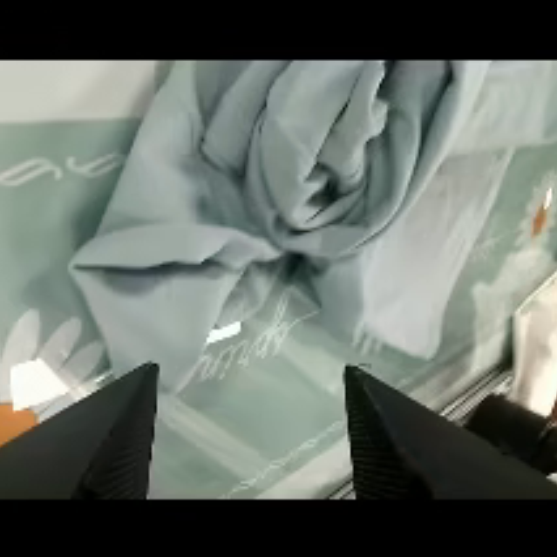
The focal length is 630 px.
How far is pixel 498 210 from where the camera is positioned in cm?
60.6

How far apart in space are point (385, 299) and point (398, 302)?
2.3 cm

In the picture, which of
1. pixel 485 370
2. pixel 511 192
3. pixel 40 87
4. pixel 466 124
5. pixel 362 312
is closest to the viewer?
pixel 40 87

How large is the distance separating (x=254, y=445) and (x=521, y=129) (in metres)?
0.388

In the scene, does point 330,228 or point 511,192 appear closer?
point 330,228

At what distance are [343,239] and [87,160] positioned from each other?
12.4cm

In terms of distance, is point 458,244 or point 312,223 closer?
point 312,223

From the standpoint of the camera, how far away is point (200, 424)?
0.358 metres

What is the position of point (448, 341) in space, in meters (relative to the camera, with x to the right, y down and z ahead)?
(0.165, 0.061, 0.613)

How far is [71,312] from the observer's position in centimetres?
26.7

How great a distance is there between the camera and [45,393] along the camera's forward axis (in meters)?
0.269

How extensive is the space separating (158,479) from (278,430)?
105 mm

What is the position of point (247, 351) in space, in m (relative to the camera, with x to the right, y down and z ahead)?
(-0.019, 0.043, 0.371)

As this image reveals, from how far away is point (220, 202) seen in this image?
31.1 cm

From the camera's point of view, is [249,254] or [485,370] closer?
[249,254]

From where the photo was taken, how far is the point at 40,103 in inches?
9.06

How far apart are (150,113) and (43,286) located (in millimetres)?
86

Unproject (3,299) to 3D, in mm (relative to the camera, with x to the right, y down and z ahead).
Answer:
(-107, 8, 241)

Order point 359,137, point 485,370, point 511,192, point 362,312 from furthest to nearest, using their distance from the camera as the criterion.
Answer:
point 485,370
point 511,192
point 362,312
point 359,137

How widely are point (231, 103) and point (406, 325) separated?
300 mm

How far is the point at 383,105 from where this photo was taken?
11.03 inches

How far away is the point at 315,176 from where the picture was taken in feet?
0.941

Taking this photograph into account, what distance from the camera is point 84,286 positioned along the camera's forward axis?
0.261 meters
